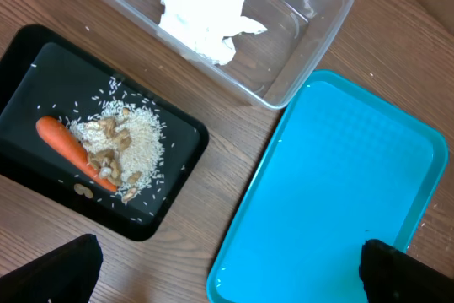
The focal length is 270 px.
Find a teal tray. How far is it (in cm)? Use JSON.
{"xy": [355, 160], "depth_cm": 45.8}
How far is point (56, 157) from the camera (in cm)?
38.0
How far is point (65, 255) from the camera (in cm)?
7.6
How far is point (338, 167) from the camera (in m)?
0.454
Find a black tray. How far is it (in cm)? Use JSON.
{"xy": [46, 75], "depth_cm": 36.9}
